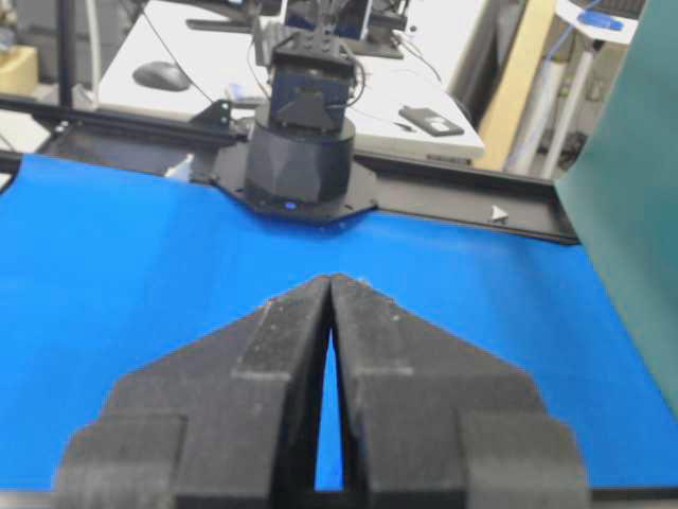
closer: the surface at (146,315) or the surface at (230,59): the surface at (146,315)
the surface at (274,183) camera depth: 78.1 cm
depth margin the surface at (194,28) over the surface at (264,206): 70.0 cm
